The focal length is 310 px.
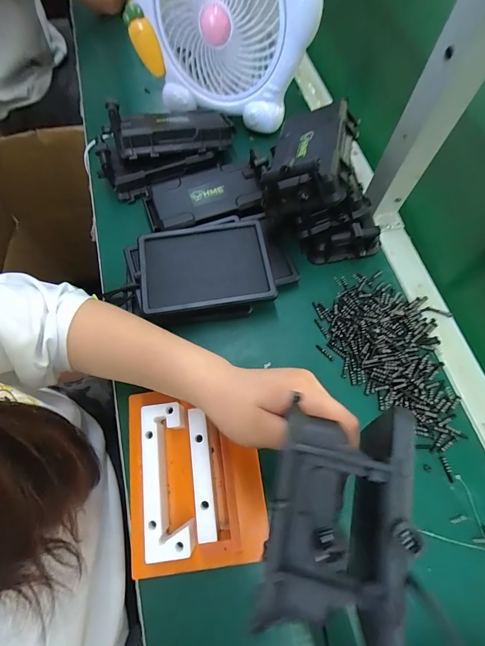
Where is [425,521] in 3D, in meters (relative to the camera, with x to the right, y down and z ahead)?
(0.189, 0.206, 0.333)

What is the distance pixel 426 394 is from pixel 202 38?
0.566m

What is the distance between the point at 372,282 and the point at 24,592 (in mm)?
450

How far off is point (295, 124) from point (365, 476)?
1.448 ft

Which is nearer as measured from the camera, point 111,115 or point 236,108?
point 111,115

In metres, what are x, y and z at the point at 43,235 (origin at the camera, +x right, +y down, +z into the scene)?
(-0.605, -0.268, 0.930)

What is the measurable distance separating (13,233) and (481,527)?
3.911 ft

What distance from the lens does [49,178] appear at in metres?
0.815

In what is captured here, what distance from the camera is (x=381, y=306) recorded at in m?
0.416

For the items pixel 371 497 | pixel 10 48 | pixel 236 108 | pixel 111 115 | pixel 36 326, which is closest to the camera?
pixel 371 497

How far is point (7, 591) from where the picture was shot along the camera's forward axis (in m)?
0.177

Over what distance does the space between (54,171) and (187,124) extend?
526mm

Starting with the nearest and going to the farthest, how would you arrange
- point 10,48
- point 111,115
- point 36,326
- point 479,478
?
point 36,326 → point 479,478 → point 111,115 → point 10,48

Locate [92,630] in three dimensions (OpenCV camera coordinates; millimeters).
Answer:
(-119, 243, 240)

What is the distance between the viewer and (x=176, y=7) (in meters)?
0.428

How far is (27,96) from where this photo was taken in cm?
85.6

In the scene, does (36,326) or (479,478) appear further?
(479,478)

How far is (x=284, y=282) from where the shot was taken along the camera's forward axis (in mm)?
416

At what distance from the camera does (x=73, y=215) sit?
35.47 inches

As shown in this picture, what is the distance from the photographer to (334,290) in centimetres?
42.9

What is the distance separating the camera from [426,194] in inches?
25.61

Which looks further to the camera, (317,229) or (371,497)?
(317,229)

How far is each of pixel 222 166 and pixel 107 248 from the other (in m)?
0.246
